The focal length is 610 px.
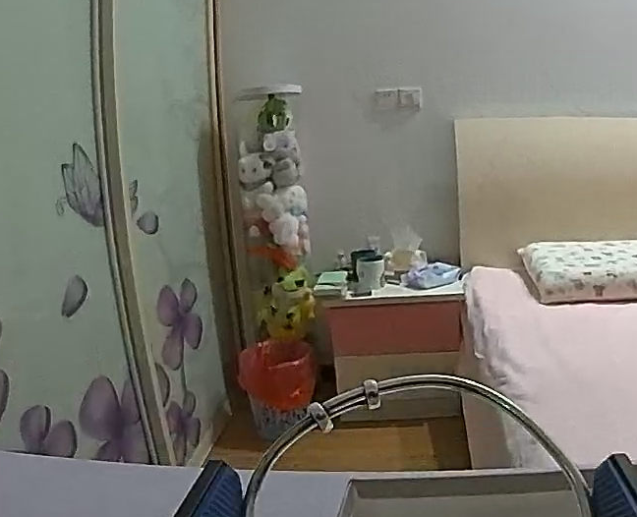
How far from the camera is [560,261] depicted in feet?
5.924

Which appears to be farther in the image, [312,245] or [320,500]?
[312,245]

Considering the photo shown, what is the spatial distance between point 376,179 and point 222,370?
2.911 ft

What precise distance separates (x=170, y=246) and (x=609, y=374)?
1.268 metres

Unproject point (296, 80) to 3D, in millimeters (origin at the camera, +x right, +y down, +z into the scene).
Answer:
(-95, -658, 2186)

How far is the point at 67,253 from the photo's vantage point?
1.276 meters

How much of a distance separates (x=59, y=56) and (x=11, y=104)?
223 millimetres

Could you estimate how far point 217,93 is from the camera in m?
2.210

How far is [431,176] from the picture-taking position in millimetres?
2166

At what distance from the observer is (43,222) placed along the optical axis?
46.96 inches

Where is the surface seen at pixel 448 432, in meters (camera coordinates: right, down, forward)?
(0.415, 0.565, 1.880)

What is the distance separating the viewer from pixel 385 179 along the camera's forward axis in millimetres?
2196

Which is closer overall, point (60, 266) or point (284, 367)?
point (60, 266)

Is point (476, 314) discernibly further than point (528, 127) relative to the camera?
No

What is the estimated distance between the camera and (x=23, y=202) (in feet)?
3.664

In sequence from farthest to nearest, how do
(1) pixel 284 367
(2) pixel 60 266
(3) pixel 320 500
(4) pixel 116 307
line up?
1. (1) pixel 284 367
2. (4) pixel 116 307
3. (2) pixel 60 266
4. (3) pixel 320 500

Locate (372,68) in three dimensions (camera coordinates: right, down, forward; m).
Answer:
(0.178, -0.694, 2.137)

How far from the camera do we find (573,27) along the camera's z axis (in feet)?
6.500

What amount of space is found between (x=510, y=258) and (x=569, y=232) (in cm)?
23.6

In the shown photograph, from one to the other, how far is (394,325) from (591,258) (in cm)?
67.8

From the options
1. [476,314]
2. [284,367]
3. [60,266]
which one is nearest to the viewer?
[60,266]

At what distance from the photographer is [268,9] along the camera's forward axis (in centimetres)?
215.6

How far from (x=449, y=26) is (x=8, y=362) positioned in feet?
5.884
